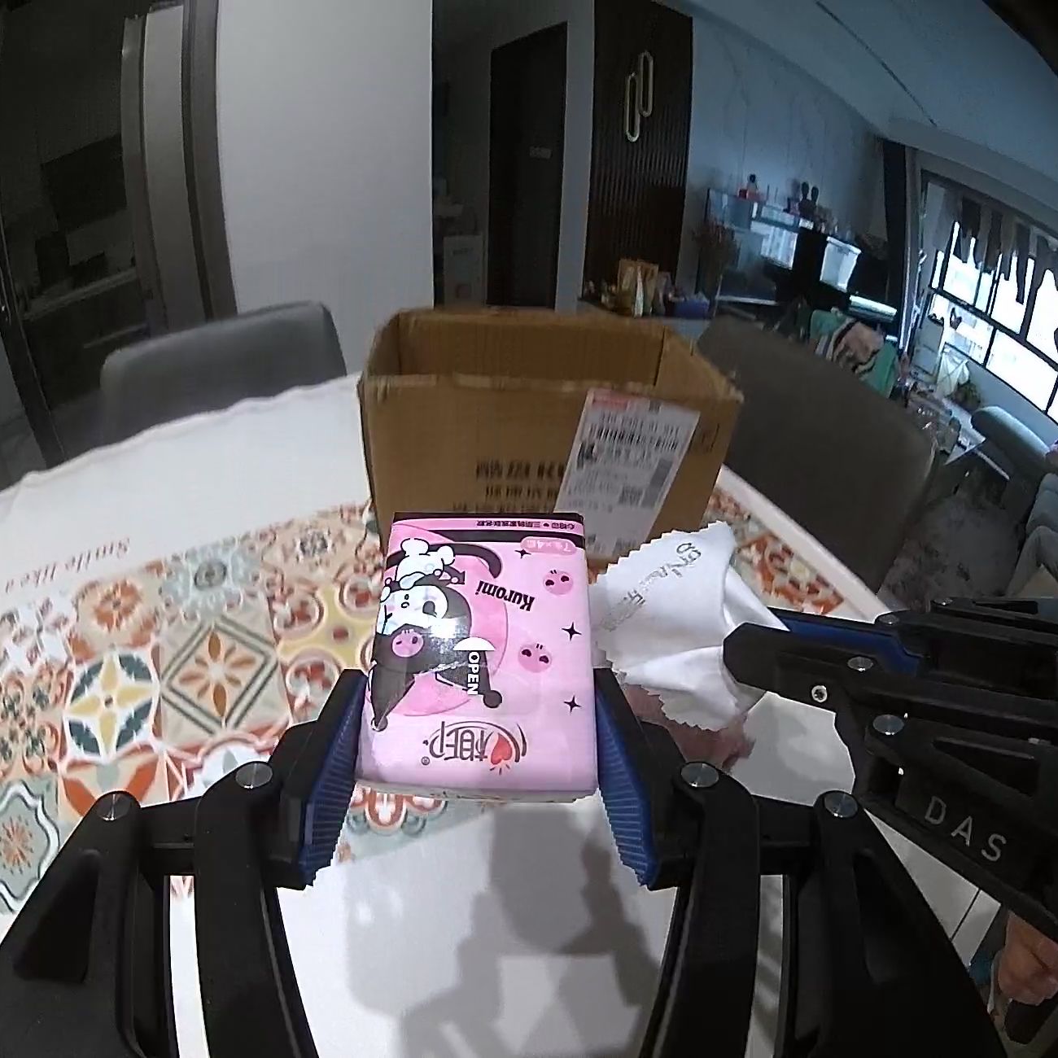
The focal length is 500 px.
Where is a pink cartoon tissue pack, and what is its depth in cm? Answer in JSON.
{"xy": [478, 703], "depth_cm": 10.3}
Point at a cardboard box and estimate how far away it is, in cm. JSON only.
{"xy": [474, 402], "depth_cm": 26.8}
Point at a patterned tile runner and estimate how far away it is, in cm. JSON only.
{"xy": [130, 659], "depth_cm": 29.2}
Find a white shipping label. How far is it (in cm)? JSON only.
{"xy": [632, 442], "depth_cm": 28.4}
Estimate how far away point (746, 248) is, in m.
2.36
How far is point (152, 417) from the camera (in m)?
0.56
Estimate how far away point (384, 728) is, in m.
0.10
